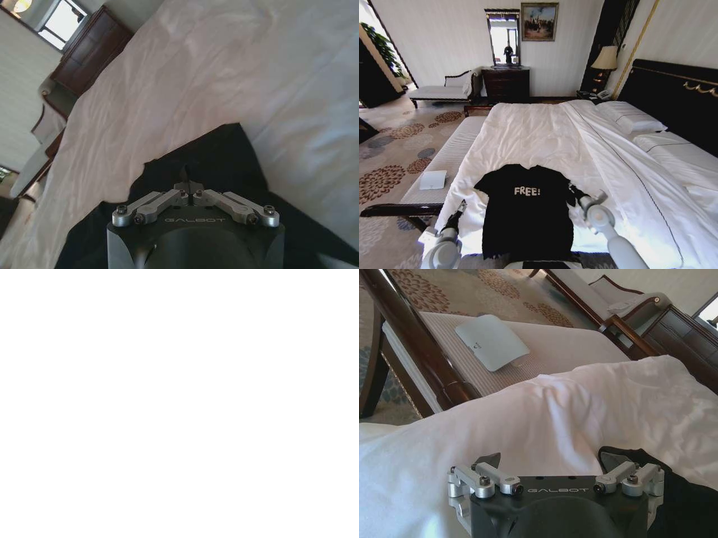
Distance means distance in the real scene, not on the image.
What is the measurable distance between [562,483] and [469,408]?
14.7 centimetres

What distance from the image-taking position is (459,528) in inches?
6.44

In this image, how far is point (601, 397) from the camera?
0.41 meters

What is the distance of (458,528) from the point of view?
0.16 meters

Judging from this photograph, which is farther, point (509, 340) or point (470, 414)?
point (509, 340)

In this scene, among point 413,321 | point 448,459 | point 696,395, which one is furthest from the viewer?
point 696,395

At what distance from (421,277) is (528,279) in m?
1.87

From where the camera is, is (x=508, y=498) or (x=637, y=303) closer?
(x=508, y=498)

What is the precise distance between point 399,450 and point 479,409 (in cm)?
8.8

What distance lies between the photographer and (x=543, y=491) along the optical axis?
121 millimetres

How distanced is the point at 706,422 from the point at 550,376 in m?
0.71

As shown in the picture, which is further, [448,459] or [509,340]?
[509,340]

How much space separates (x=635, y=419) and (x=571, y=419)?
0.23m

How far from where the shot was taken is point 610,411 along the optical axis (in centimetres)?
41.8

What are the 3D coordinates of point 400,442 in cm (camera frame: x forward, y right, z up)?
(17.7, -11.2, -2.9)

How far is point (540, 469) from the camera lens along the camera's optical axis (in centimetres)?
26.7

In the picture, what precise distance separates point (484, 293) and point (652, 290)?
7.643 feet

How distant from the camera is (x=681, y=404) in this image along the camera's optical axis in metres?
0.79

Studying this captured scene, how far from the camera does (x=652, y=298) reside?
2453 mm

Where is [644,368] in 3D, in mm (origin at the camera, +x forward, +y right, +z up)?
(779, 368, 134)

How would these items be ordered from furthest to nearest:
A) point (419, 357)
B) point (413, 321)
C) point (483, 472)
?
point (413, 321), point (419, 357), point (483, 472)

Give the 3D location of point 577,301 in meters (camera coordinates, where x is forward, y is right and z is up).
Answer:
(2.970, 0.505, 1.410)

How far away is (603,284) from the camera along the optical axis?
128.30 inches
